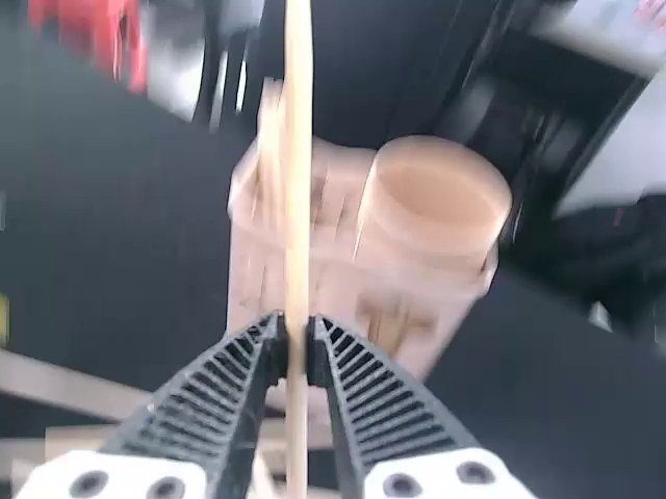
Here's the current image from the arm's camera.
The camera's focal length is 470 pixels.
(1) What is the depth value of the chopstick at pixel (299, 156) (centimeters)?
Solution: The chopstick at pixel (299, 156) sits about 11.4 centimeters away.
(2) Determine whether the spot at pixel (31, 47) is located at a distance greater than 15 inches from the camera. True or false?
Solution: True
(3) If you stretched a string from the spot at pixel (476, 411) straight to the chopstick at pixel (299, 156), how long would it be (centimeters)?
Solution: approx 32.2 centimeters
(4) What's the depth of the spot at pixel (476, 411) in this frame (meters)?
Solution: About 0.370 meters.
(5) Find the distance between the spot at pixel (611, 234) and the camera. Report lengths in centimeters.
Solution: Around 108.8 centimeters.
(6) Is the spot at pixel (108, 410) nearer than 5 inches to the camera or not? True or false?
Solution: False
